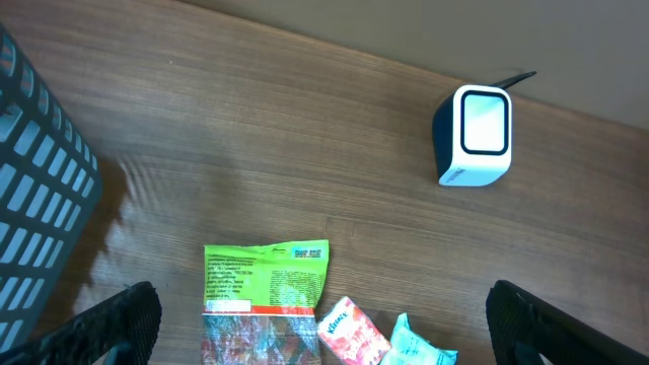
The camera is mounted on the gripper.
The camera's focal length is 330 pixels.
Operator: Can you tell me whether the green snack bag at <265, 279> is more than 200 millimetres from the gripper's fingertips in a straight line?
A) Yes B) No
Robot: A)
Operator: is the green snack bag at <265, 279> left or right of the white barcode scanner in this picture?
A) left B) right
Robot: A)
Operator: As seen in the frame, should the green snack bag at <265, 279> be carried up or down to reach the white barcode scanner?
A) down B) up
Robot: B)
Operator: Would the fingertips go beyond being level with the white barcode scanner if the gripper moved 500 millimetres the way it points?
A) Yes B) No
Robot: A)
